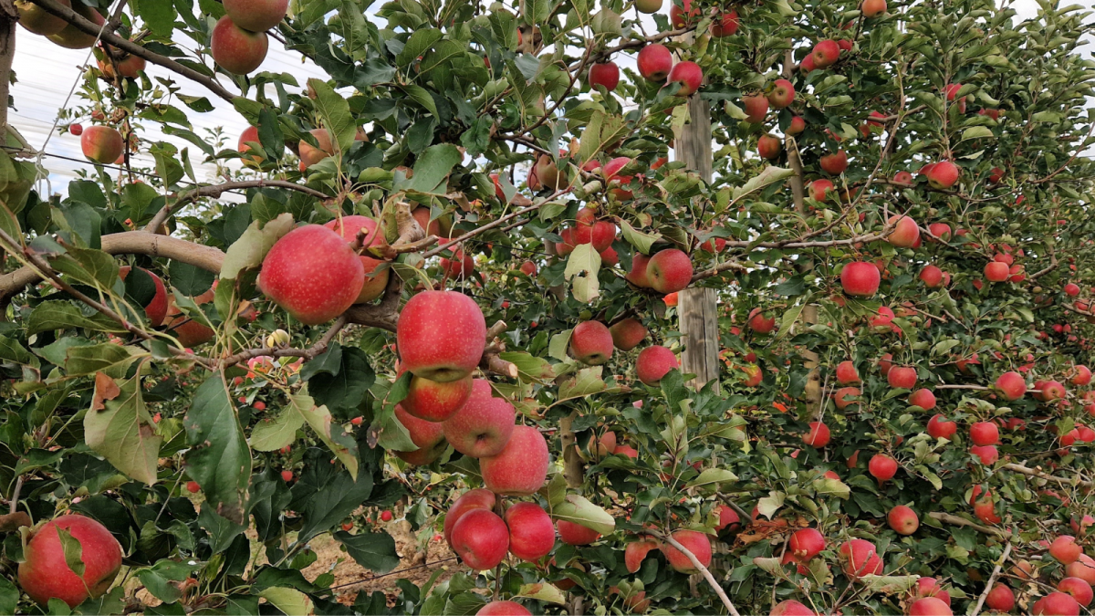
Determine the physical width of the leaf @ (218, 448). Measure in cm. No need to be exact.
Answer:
about 4 centimeters
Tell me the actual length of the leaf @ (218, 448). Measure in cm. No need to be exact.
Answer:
about 10 centimeters
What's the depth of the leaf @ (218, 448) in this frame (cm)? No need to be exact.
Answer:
about 55 centimeters
